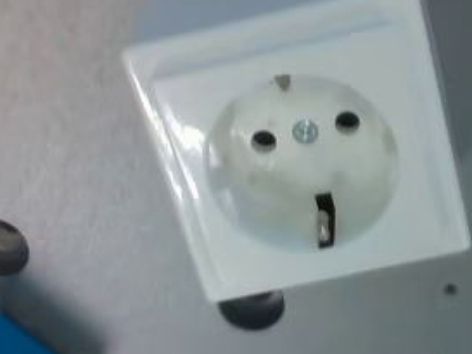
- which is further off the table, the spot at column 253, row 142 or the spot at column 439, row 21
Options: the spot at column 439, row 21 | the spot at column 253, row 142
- the spot at column 253, row 142
